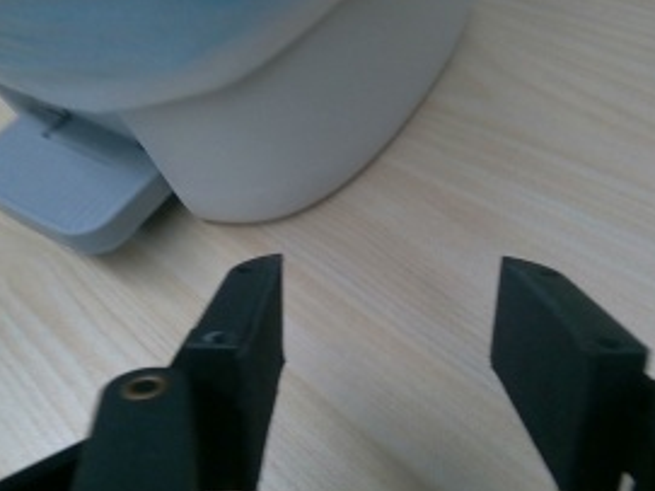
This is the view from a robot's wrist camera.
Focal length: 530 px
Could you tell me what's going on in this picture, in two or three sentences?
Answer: Two black gripper fingers reach in from the bottom of the view, held open above a pale surface with a wood-grain look. At the top left stands a rounded, light grey object with a blurry blue area on top, and a flat grey piece like a pedal sticks out beside its base. Nothing is between the fingers.
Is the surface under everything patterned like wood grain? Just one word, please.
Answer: Yes
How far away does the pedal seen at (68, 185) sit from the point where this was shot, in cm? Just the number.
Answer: 16.6
